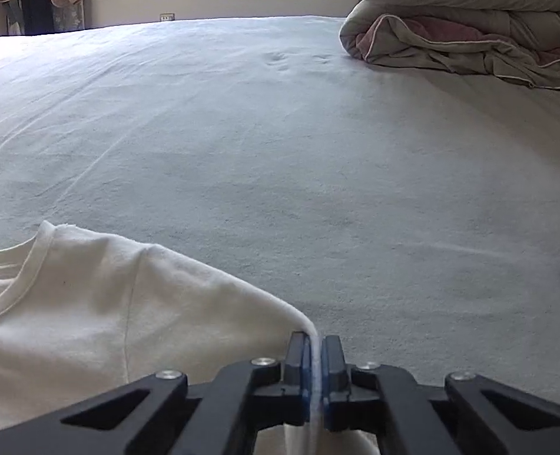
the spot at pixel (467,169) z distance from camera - 36.3 centimetres
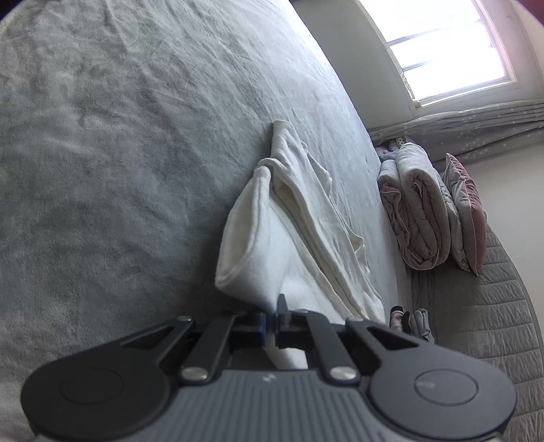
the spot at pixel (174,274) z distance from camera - 15.3 centimetres
